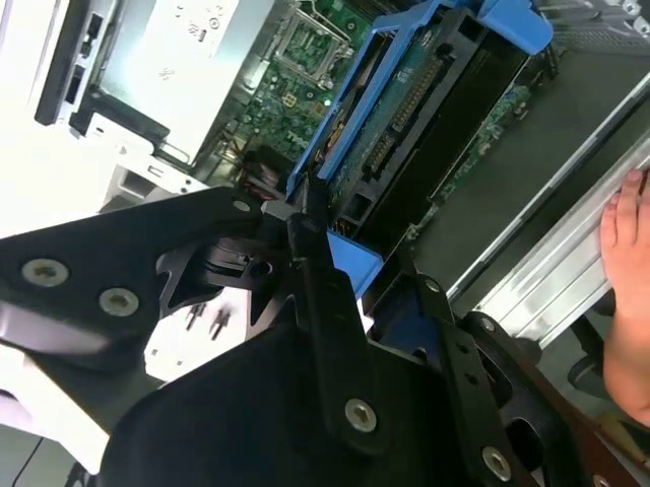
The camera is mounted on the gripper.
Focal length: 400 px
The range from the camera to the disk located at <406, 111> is 0.119 m.
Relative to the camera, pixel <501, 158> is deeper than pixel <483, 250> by 0.070 m.
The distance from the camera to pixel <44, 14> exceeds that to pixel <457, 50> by 0.278 m.
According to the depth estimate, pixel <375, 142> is 0.126 m from the camera.
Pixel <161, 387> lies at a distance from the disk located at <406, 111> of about 0.098 m.
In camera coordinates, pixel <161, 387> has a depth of 0.062 m.
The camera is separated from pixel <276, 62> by 0.391 m.
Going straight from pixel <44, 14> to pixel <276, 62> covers 0.231 m.
